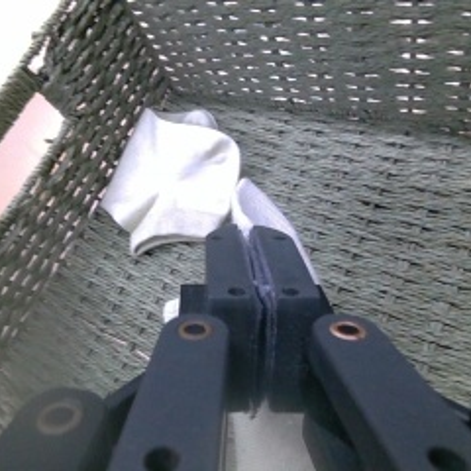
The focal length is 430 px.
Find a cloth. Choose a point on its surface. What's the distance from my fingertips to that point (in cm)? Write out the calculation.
Where the fingertips would meet: at (240, 259), depth ~ 11.2 cm
Cloth: at (165, 201), depth ~ 28.0 cm
Ahead = object depth - fingertip depth = 28.0 - 11.2 = 16.8 cm
Right of the fingertips ~ -3.6 cm
Down from the fingertips ~ -2.8 cm
Straight-line distance = sqrt(ahead**2 + right**2 + down**2) = sqrt(16.8**2 + (-3.6)**2 + (-2.8)**2) = 17.4 cm
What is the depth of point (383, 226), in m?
0.23
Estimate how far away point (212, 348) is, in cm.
6.6
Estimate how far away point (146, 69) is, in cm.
32.0
